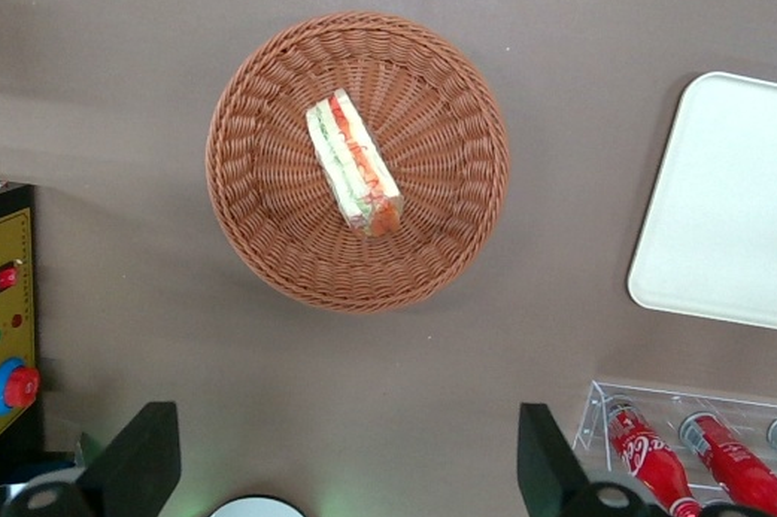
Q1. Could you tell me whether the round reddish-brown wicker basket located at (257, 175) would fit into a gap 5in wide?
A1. nope

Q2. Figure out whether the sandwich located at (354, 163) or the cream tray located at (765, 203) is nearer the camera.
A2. the sandwich

